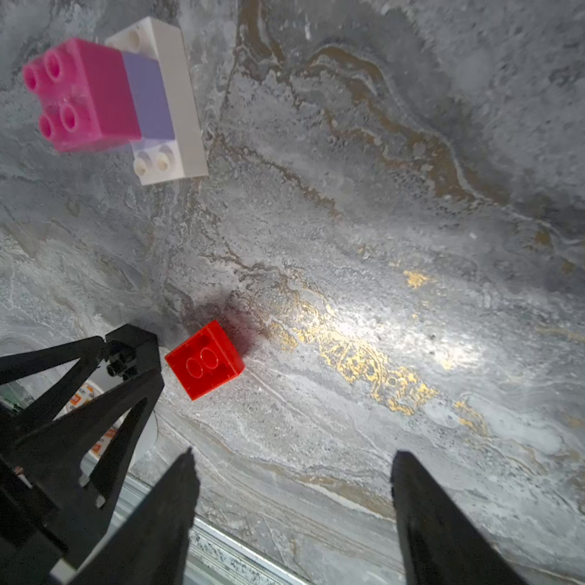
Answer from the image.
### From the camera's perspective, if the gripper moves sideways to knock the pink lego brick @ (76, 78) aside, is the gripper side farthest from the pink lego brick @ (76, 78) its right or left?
right

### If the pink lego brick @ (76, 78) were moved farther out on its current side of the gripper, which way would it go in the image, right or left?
left

